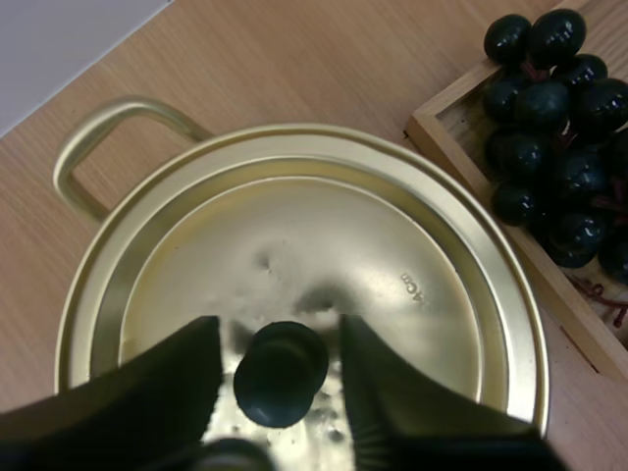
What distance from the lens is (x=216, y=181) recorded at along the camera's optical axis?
143mm

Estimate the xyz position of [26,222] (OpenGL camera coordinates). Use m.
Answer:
(-0.176, 0.007, -0.226)

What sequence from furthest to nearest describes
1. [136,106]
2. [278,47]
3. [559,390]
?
[278,47]
[559,390]
[136,106]

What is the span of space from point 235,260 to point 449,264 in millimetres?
78

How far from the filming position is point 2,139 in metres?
0.231

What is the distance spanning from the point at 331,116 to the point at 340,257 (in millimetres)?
107

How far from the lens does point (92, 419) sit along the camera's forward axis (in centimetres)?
6.2

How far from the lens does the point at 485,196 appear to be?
0.180 meters

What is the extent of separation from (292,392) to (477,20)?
0.217 m

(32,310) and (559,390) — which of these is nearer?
(559,390)

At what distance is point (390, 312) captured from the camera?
136mm

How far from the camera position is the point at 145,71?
0.227 metres

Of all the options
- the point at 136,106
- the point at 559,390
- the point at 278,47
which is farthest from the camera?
the point at 278,47

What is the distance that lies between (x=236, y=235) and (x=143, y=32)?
167 mm

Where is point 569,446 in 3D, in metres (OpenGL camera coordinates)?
(0.126, -0.108, -0.192)

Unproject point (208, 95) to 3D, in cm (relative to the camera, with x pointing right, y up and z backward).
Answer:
(-6.6, 8.1, -22.2)

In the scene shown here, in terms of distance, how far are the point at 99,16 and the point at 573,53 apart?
0.251 metres

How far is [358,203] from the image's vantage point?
0.462 feet

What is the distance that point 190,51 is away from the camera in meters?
0.225

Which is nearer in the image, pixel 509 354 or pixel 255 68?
pixel 509 354

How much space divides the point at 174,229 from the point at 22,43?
188 mm

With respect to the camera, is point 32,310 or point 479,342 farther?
point 32,310

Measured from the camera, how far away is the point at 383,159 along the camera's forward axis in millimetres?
137
